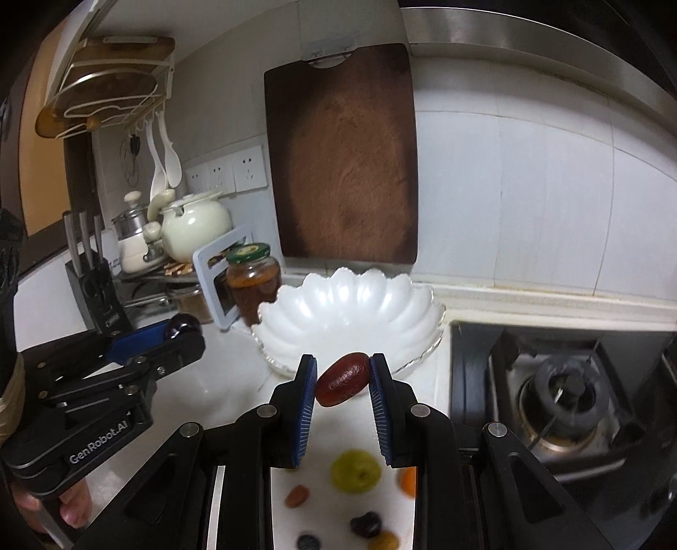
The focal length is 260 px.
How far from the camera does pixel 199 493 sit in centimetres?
4.3

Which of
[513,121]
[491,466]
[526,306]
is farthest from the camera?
[526,306]

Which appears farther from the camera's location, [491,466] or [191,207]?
[191,207]

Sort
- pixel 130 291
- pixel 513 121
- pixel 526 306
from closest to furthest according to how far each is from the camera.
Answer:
pixel 513 121 → pixel 526 306 → pixel 130 291

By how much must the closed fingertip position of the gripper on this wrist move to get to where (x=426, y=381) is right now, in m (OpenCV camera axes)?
(0.113, 0.086, 0.198)

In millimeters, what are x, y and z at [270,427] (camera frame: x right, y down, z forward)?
(-21, 41, 68)

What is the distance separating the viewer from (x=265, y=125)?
16.80 inches

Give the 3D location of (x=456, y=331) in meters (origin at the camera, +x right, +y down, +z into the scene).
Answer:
(0.192, 0.068, 0.405)

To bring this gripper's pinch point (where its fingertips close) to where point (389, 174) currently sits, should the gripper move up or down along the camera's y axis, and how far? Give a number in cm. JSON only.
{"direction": "up", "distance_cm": 22.1}

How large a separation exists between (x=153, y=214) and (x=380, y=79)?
50.6cm

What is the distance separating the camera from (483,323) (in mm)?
413

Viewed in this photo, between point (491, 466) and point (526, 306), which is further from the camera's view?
point (526, 306)

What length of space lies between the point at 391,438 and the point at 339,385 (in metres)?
0.046

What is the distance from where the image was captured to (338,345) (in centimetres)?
40.7

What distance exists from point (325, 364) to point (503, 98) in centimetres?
51.6

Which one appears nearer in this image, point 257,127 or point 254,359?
point 254,359

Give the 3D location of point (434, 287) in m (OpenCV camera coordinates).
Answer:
(0.174, -0.007, 0.471)

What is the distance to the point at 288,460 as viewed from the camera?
0.061 m

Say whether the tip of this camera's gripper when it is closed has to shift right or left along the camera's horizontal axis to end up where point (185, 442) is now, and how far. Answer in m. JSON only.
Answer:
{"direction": "left", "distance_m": 0.045}

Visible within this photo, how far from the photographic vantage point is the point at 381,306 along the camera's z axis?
47.5 centimetres

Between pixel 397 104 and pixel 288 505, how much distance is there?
1.745 ft

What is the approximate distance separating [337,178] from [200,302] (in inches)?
14.05

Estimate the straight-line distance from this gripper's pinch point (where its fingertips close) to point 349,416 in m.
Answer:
0.201

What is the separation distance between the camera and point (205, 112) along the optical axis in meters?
0.441

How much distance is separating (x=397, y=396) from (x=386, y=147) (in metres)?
0.385

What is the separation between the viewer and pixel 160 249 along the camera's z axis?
494 mm

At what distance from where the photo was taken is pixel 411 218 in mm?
402
